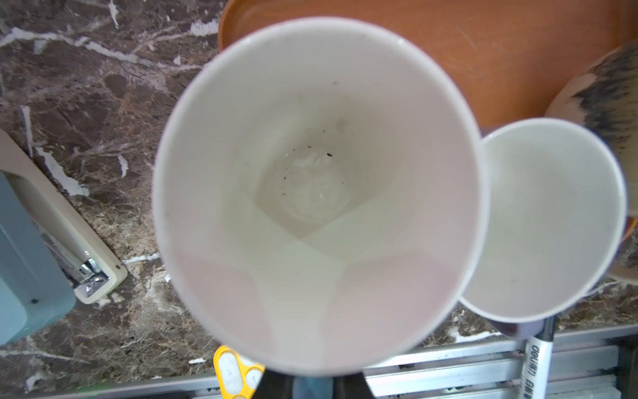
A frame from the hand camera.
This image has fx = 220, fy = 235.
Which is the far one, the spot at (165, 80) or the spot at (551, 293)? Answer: the spot at (165, 80)
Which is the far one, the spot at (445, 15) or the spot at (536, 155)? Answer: the spot at (445, 15)
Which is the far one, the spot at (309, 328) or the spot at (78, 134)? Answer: the spot at (78, 134)
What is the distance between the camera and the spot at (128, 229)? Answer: 19.0 centimeters
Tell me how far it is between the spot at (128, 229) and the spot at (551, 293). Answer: 28.5 centimeters
